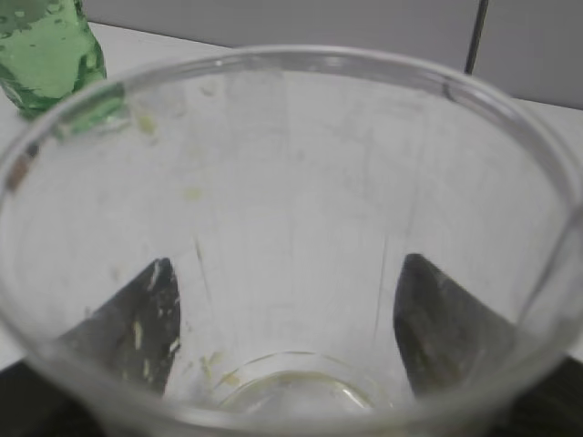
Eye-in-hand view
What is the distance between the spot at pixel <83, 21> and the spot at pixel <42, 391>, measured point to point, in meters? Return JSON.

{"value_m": 0.249}

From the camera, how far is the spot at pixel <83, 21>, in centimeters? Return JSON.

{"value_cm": 25.9}

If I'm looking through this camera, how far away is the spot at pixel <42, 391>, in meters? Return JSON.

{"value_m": 0.064}

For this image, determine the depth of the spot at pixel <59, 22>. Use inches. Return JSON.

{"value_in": 9.7}

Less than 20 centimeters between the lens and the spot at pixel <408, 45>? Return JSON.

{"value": false}

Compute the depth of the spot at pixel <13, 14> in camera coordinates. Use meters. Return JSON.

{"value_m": 0.235}

